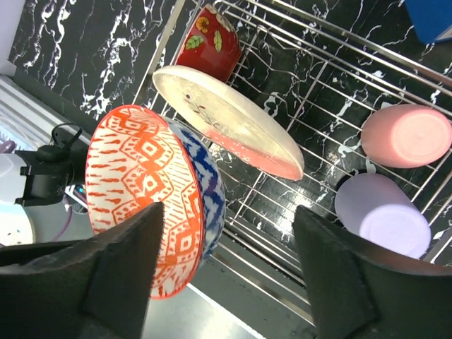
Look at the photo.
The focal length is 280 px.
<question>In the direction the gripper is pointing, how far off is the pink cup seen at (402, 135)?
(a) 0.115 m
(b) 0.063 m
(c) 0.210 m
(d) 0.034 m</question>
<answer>a</answer>
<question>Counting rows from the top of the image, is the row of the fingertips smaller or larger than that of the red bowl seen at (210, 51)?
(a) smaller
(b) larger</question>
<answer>b</answer>
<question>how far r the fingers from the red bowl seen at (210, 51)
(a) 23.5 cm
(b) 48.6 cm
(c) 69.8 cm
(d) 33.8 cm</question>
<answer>a</answer>
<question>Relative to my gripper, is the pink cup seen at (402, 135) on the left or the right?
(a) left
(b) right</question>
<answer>b</answer>
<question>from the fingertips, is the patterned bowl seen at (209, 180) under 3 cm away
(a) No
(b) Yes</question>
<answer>b</answer>
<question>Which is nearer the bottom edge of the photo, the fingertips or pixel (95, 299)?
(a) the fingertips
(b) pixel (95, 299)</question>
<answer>b</answer>
